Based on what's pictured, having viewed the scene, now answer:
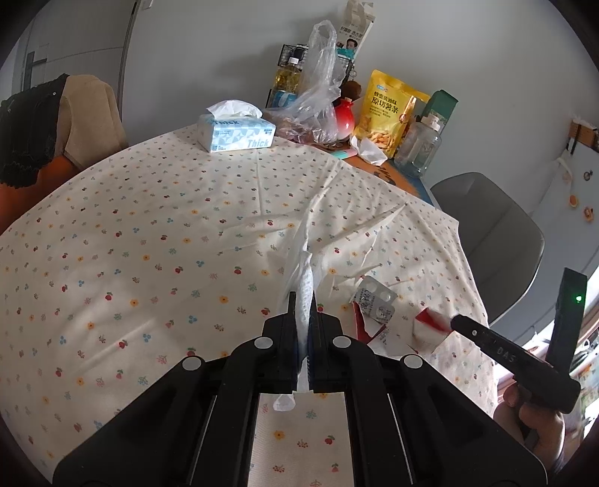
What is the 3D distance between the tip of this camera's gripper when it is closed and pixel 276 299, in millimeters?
73

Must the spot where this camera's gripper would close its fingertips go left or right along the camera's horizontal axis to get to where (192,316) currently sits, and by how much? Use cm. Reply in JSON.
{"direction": "left", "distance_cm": 8.5}

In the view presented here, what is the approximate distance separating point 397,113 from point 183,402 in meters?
0.811

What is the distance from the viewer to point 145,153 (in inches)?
12.60

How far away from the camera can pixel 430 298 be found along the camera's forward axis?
0.261 meters

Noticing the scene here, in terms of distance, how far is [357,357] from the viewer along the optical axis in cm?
6.7

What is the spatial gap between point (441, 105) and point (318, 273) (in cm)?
85.4

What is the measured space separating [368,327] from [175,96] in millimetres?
1402

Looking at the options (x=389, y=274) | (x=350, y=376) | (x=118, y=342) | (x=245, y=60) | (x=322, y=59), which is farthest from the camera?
(x=245, y=60)

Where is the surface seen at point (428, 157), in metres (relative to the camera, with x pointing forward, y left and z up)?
(0.678, -0.450, 0.289)

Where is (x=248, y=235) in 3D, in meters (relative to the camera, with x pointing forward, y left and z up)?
(0.248, 0.056, 0.005)

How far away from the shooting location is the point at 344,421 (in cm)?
13.1

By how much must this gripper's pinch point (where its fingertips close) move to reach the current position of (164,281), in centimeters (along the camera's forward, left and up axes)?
(4.5, 11.8, -0.2)

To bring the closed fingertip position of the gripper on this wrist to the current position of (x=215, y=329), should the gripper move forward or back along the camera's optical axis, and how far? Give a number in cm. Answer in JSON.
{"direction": "forward", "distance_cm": 3.2}

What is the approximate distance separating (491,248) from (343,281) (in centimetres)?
64.2

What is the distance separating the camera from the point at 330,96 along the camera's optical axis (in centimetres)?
53.9

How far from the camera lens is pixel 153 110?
1.042 meters

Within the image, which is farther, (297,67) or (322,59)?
(297,67)

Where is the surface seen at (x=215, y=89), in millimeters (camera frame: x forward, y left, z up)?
(918, 421, 753)

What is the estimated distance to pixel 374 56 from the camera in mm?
669

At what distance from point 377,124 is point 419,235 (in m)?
0.447

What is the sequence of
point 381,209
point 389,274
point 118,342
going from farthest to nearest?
point 381,209 → point 389,274 → point 118,342

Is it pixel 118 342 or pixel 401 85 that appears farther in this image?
pixel 401 85

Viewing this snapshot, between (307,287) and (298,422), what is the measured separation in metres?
0.109

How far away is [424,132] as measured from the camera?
62.7 centimetres

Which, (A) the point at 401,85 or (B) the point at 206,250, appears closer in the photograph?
(B) the point at 206,250

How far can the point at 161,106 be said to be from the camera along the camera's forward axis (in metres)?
1.020
